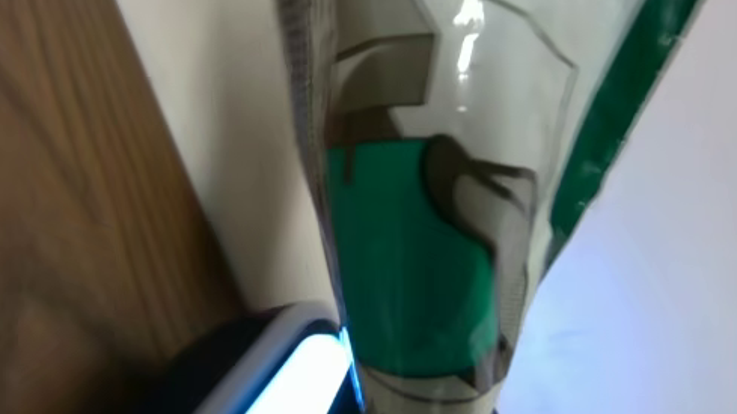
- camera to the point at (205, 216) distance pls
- 29.0cm
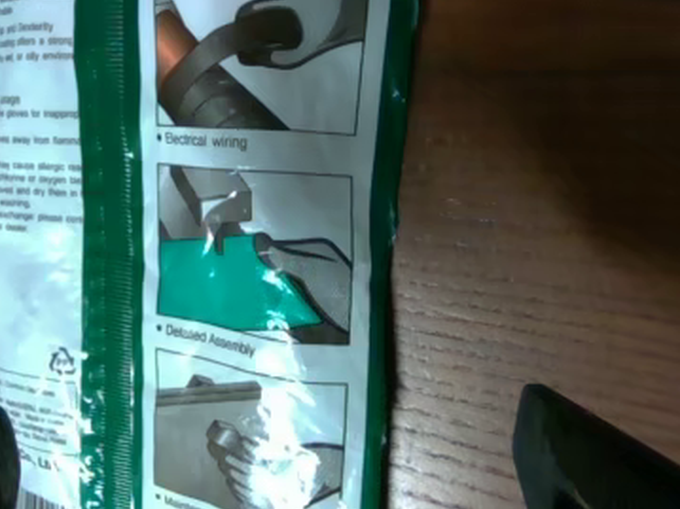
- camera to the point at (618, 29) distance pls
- 12.8cm
